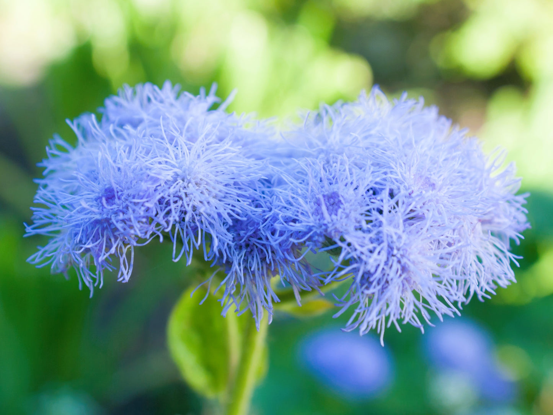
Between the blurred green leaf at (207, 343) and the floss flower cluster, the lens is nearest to the floss flower cluster.
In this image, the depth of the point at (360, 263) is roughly 6.4 cm.
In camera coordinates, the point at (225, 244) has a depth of 6.6 cm.
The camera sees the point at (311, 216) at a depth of 6.5 cm.
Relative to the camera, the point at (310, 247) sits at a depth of 6.4 cm.
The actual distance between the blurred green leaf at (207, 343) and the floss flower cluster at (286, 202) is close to 3.2 cm.
